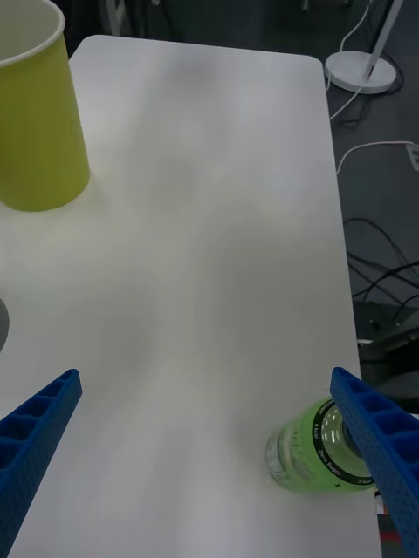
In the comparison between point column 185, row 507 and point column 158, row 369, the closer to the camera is point column 185, row 507.
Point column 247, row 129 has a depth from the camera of 687 mm.
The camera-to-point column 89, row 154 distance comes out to 626 mm.
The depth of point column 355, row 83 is 2099 mm.
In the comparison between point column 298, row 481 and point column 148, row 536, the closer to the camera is point column 298, row 481.
